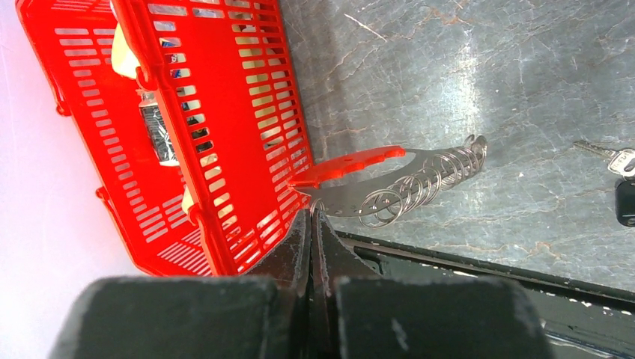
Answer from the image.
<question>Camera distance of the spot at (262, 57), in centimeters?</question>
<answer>43.2cm</answer>
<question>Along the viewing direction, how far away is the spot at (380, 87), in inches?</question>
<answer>16.5in</answer>
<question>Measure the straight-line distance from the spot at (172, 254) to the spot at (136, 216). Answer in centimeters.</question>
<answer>9.5cm</answer>
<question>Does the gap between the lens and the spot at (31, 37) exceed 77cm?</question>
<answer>no</answer>
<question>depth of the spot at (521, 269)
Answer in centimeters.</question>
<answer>39.6cm</answer>
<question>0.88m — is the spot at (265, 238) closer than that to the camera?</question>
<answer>yes</answer>
